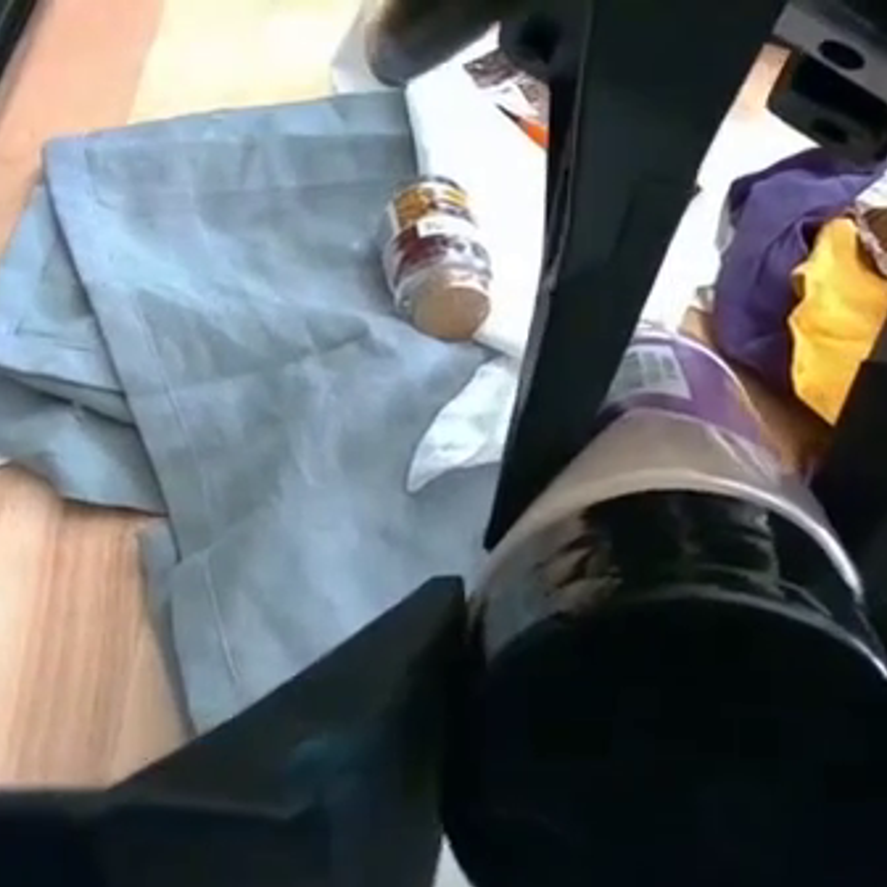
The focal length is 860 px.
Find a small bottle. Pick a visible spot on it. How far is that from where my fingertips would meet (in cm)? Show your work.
Where the fingertips would meet: at (644, 619), depth ≈ 10.9 cm
Small bottle: at (439, 267), depth ≈ 32.4 cm
Forward = object depth - fingertip depth = 32.4 - 10.9 = 21.5 cm
Right of the fingertips ≈ -5.7 cm
Down from the fingertips ≈ -9.6 cm
Straight-line distance = √(forward² + right² + down²) = √(21.5² + (-5.7)² + (-9.6)²) = 24.2 cm
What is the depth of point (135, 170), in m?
0.326
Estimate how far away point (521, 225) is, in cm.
38.0
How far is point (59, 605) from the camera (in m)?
0.255
